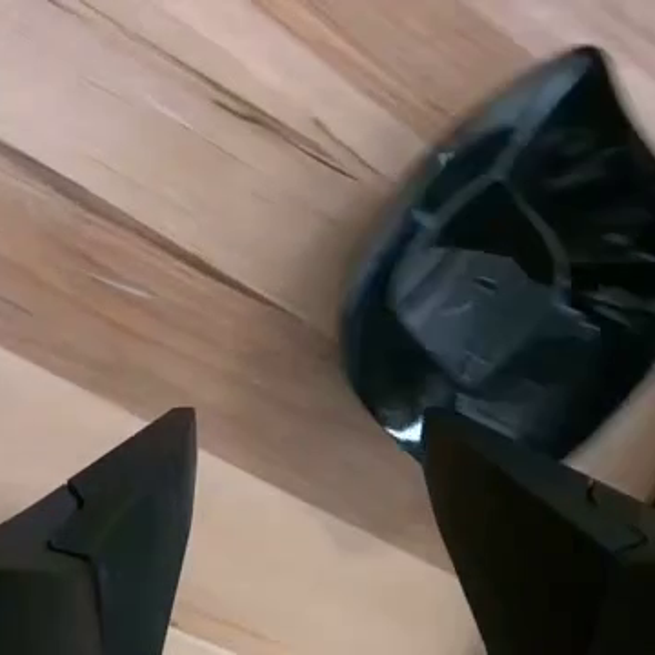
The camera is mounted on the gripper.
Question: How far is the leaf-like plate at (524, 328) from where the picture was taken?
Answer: ~146 mm

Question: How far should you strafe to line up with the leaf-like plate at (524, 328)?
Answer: right 55 mm

